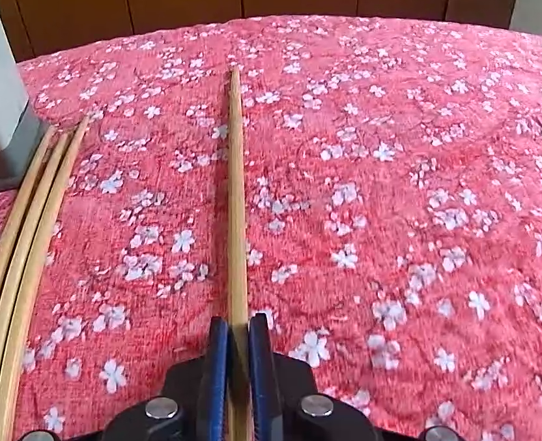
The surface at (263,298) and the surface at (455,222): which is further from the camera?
the surface at (455,222)
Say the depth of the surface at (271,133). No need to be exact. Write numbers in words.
twenty centimetres
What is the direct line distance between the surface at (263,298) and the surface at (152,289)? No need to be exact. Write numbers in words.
four centimetres
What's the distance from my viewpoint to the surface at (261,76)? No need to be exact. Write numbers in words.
twenty-four centimetres
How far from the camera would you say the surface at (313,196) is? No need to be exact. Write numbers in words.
seventeen centimetres
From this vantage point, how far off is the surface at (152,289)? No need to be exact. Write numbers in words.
fourteen centimetres
